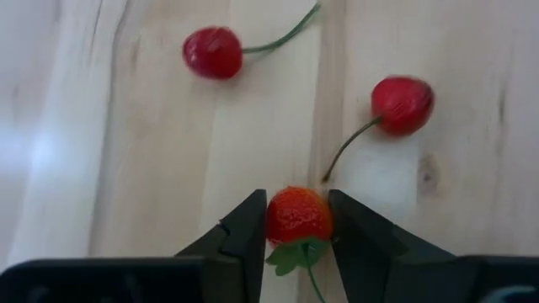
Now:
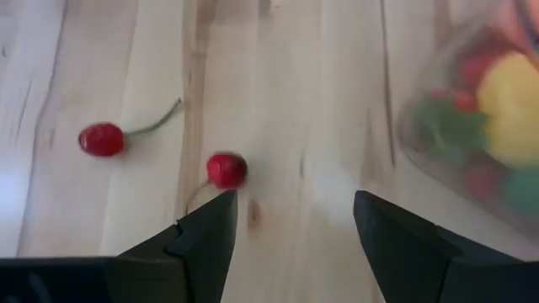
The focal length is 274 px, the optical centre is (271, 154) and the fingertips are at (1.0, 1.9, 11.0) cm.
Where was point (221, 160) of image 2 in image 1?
[399, 85]
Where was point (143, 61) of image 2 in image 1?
out of view
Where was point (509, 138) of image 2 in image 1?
out of view
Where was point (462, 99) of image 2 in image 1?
out of view
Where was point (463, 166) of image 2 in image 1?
out of view
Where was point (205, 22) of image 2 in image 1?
out of view
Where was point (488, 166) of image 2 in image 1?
out of view
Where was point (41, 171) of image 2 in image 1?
[123, 101]
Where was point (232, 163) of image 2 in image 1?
[418, 90]
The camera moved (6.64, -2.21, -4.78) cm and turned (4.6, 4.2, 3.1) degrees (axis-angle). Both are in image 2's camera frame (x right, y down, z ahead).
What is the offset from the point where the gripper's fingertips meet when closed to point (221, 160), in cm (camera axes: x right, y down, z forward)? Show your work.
Same point in image 1: (399, 85)
Lens distortion: small
Without the rotation = (399, 85) rotated by (-4.6, -4.2, -3.1) degrees = (370, 104)
Disparity in x = 370 - 221 = 149 px
Pixels from centre = 370 - 271 = 99 px
Depth = (focal length × move right - pixels from centre × move ahead) / disparity = (274 × 6.64 - 99 × (-4.78)) / 149 = (1819.36 - (-473.22)) / 149 = 2292.58 / 149 = 15.4 cm
Right of the camera = (x - centre x) × depth / focal length = (221 - 271) × 15.4 / 274 = -2.8 cm
Down from the camera = (y - centre y) × depth / focal length = (160 - 154) × 15.4 / 274 = 0.3 cm
From the fingertips = (right, down, depth) - fingertips = (-2.8, 0.3, 15.4) - (1.0, 1.9, 11.0) = (-3.8, -1.6, 4.4) cm
Would the fingertips close on that exact spot? no
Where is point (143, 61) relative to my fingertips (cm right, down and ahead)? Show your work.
Same point in image 1: out of view, so can't triangulate
Depth ≈ 18.8 cm
Right of the camera = (x - centre x) × depth / focal length = (143 - 271) × 18.8 / 274 = -8.8 cm
Down from the camera = (y - centre y) × depth / focal length = (61 - 154) × 18.8 / 274 = -6.4 cm
From the fingertips = (right, down, depth) - fingertips = (-8.8, -6.4, 18.8) - (1.0, 1.9, 11.0) = (-9.8, -8.3, 7.8) cm
Would the fingertips close on that exact spot? no
